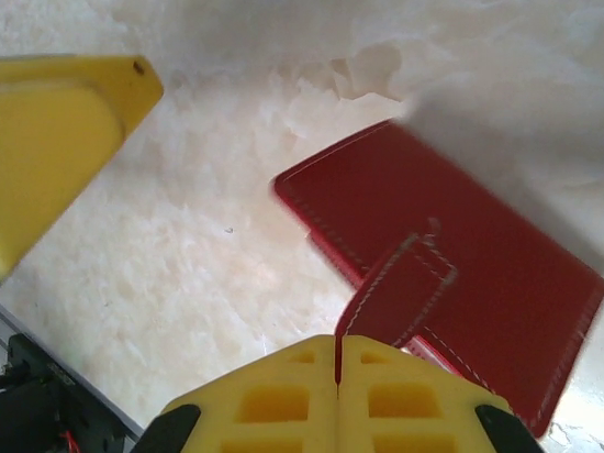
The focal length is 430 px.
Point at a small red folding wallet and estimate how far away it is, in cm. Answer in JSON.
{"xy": [489, 299], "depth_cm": 13.0}
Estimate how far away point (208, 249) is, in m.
0.281
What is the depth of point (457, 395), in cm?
6.6
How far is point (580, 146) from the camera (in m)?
0.163
